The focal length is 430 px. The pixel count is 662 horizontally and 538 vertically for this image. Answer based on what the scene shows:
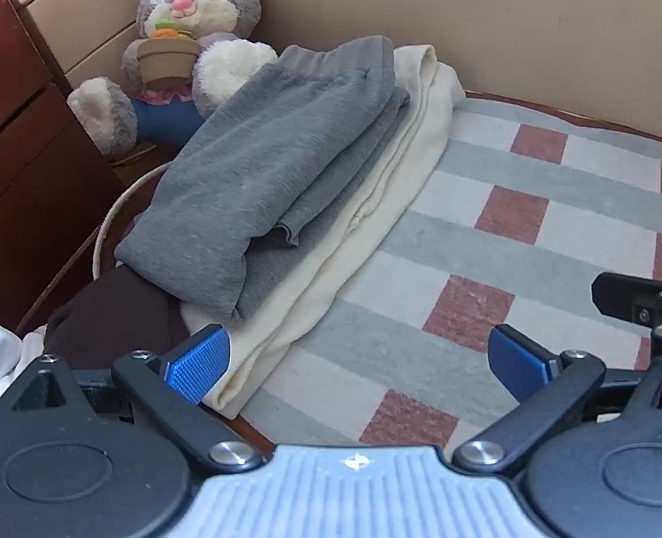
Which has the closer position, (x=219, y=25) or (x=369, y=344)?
(x=369, y=344)

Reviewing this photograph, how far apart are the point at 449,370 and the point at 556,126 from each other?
37.6cm

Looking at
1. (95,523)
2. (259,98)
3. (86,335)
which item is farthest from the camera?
(259,98)

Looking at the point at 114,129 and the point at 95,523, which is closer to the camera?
the point at 95,523

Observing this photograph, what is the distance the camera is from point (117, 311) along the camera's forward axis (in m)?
0.374

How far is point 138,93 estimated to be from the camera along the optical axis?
1.845 ft

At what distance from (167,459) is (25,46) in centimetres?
48.4

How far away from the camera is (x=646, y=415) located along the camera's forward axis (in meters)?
0.061

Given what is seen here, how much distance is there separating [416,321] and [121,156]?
1.574ft

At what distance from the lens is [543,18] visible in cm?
41.6

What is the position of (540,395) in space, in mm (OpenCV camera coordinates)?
(44, 27, 78)

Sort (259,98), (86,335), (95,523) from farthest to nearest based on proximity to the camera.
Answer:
1. (259,98)
2. (86,335)
3. (95,523)

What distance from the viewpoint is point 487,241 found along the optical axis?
42.6 cm

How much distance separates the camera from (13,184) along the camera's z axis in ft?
1.243

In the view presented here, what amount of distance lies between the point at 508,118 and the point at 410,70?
15.4cm

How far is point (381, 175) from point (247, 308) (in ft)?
0.713

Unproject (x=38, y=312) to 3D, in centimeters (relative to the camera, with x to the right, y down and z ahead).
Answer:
(-38.1, 6.0, 45.2)

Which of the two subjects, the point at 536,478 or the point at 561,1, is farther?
the point at 561,1

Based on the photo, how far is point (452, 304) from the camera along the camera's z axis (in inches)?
15.63

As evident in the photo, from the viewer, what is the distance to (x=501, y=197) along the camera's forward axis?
0.453 metres

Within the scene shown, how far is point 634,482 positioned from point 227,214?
365 millimetres

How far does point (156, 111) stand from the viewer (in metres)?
0.567

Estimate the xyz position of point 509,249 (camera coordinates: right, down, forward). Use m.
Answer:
(0.186, -0.020, 0.414)
